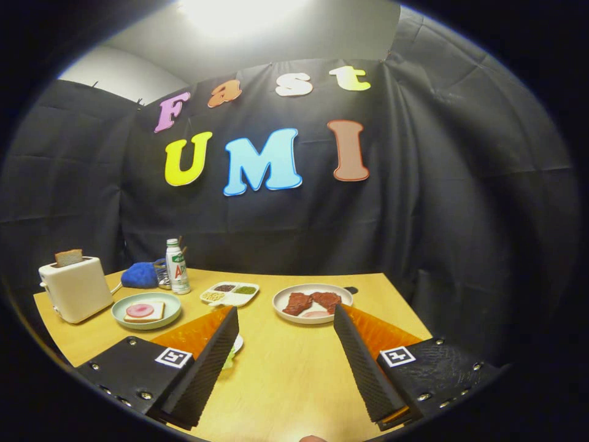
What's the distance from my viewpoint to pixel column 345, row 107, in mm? 632 millimetres.
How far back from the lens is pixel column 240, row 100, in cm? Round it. 77 centimetres.
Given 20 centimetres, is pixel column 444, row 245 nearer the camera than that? No.
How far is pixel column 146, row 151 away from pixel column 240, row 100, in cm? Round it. 64 centimetres.
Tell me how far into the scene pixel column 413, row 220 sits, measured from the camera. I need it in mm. 615 millimetres.
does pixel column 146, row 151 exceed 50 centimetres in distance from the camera Yes.
